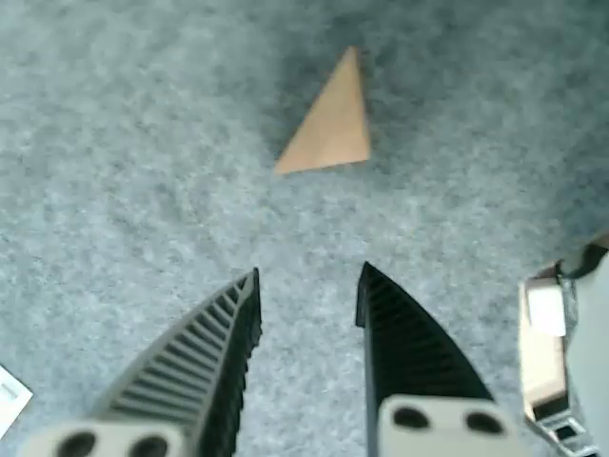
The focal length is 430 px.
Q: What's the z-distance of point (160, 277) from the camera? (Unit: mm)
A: 202 millimetres
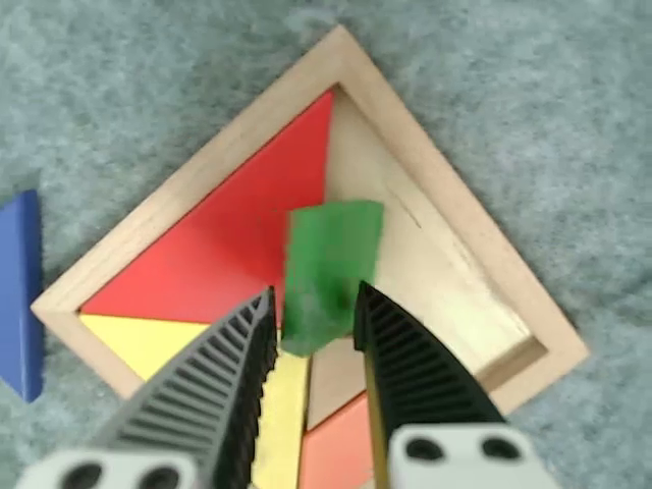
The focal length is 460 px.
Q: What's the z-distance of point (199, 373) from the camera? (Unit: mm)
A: 92 millimetres
